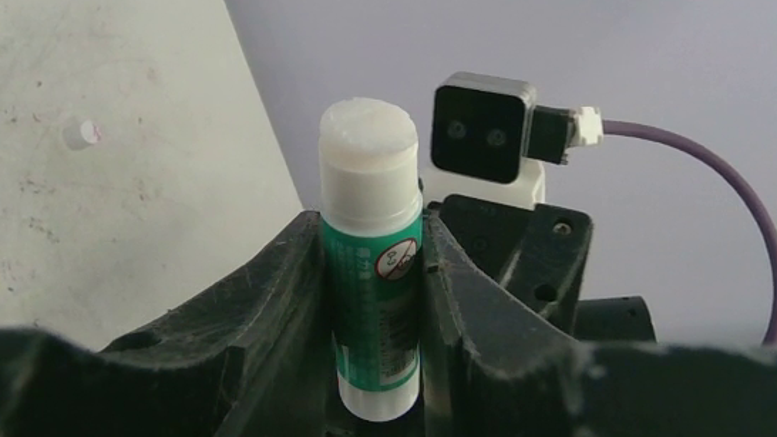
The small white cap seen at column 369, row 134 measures 18 mm across.
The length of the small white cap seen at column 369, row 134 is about 25 mm.
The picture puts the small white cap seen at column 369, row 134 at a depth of 111 mm.
